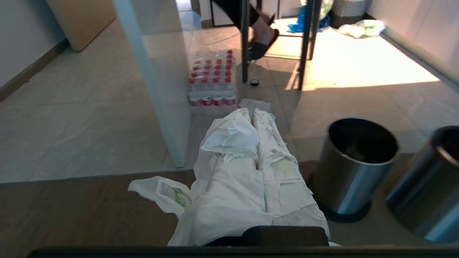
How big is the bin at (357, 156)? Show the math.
Physical span: about 35.8 cm
Endpoints: (336, 220), (369, 120)
Apparent span = sqrt((369 - 336)^2 + (220 - 120)^2) = 105 px
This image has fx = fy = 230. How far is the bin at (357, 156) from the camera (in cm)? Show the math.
Distance from the camera = focal length * physical span / apparent span = 230 * 35.8 / 105 = 78.4 cm
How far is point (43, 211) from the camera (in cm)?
91.1
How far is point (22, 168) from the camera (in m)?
1.08
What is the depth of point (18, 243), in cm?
82.6
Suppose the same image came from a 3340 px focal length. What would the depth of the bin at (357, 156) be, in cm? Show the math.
Distance from the camera = focal length * physical span / apparent span = 3340 * 35.8 / 105 = 1138.8 cm
